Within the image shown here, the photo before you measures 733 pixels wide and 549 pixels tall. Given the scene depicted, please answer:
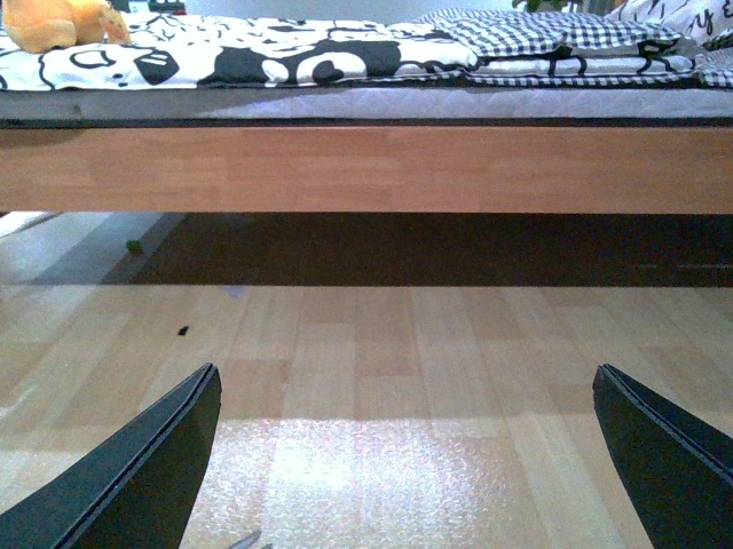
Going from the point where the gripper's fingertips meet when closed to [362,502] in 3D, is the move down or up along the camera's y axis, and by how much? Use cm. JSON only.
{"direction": "down", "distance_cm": 29.1}

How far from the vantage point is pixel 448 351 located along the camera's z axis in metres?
0.918

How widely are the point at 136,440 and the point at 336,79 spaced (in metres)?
0.828

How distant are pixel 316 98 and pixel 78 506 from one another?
84.3 cm

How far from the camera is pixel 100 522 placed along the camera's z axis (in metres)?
0.063

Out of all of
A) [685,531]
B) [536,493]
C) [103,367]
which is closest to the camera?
[685,531]

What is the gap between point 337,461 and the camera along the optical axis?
69.9 centimetres

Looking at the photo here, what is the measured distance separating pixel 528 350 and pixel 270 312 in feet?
1.809

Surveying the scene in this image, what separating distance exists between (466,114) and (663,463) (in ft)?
2.757

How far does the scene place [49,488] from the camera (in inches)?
2.60

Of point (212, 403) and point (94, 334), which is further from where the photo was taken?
point (94, 334)

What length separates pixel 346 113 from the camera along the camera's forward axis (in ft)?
2.732

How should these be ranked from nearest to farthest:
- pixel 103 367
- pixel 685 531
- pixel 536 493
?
pixel 685 531 → pixel 536 493 → pixel 103 367

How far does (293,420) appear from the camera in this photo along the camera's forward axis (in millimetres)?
771

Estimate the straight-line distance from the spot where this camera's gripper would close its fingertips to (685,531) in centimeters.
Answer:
5.6

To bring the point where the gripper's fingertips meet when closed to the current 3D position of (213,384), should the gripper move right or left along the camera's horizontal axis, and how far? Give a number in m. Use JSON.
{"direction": "left", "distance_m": 0.041}

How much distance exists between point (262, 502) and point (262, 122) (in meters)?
0.642

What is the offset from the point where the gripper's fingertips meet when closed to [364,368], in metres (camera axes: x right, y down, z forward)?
(-0.011, 0.149, 0.778)

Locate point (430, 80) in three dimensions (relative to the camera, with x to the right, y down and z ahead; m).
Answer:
(0.116, -0.363, 0.828)

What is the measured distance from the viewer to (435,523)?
608 millimetres

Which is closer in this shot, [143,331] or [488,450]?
[488,450]

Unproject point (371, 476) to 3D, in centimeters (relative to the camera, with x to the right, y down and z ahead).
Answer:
(0.8, 29.3, 67.6)

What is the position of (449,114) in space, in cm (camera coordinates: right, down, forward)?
(15.3, -30.4, 83.8)

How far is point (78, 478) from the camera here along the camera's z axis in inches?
2.66

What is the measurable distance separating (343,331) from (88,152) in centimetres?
59.3

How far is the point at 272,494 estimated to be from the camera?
64.5 cm

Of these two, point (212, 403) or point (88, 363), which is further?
point (88, 363)
